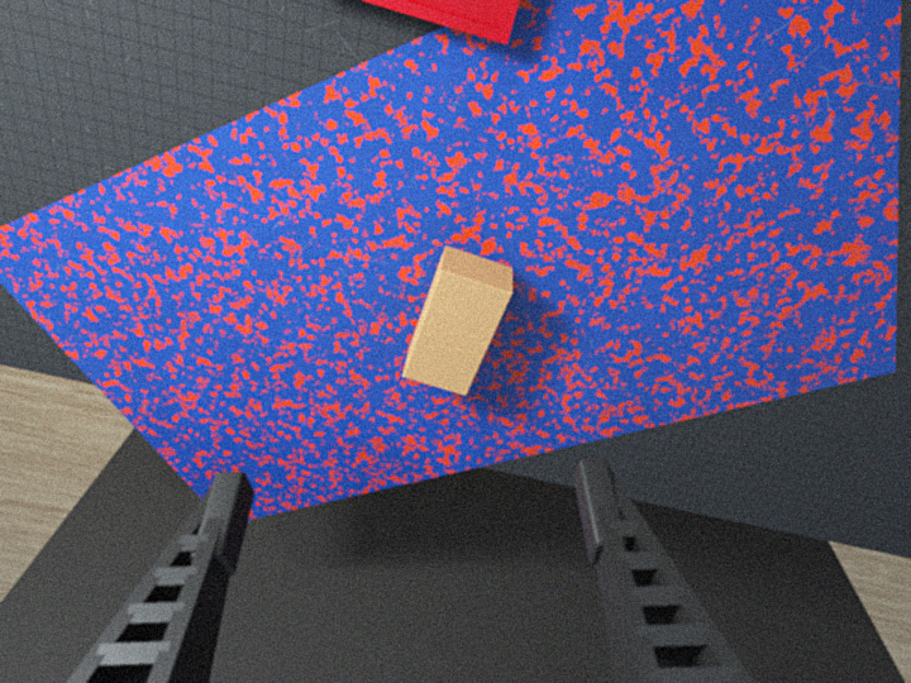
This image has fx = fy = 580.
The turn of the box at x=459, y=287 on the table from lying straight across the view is 72°.
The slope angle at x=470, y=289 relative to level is 1°.
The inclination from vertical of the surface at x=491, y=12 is 90°.
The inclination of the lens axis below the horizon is 55°.
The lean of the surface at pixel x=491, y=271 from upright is 0°.
